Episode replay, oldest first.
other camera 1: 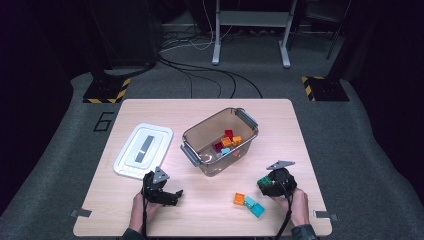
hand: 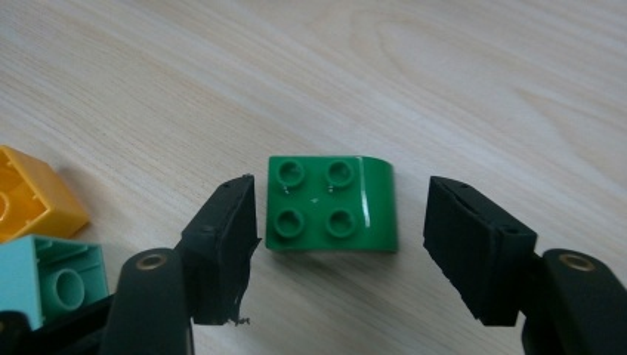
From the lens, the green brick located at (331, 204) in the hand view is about 11 centimetres away.
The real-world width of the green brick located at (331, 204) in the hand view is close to 3 centimetres.
